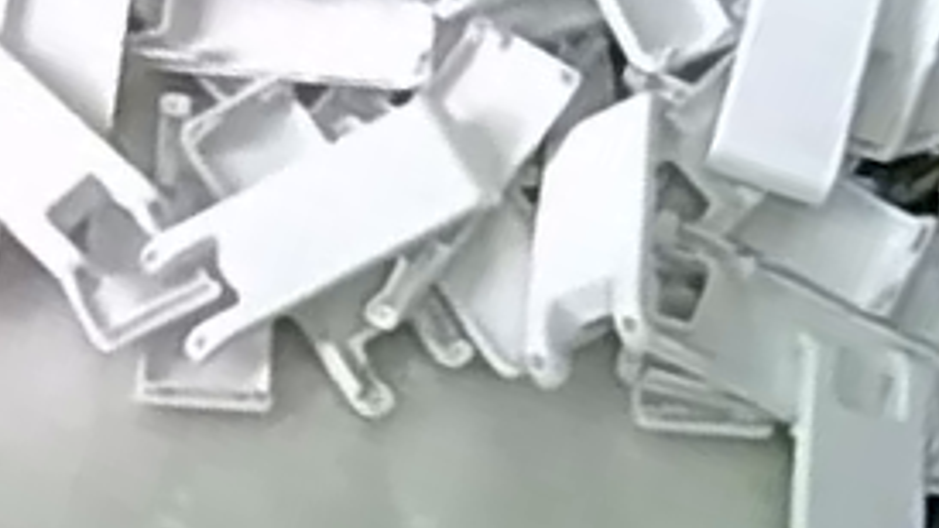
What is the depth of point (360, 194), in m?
0.599
